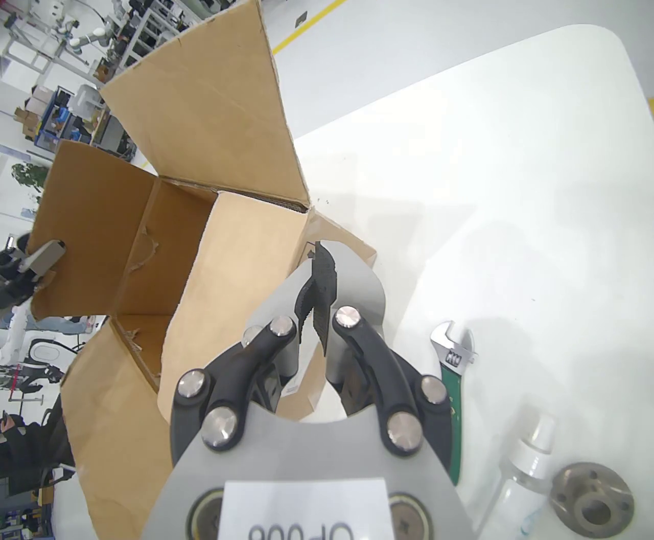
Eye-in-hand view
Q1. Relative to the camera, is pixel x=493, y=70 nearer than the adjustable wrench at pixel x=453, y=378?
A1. no

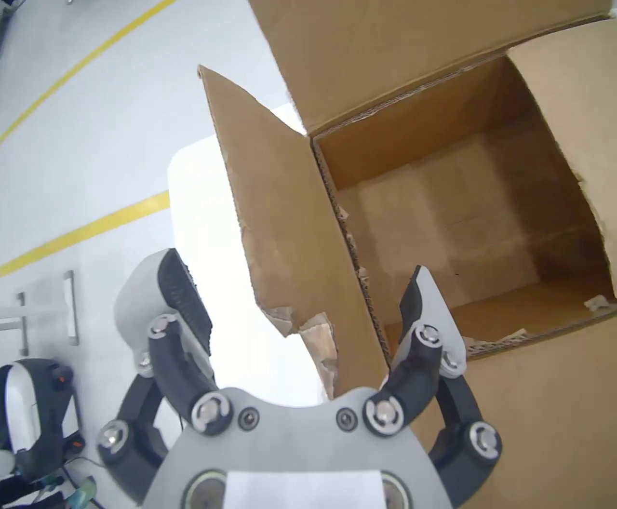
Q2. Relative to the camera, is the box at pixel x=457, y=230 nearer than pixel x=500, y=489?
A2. no

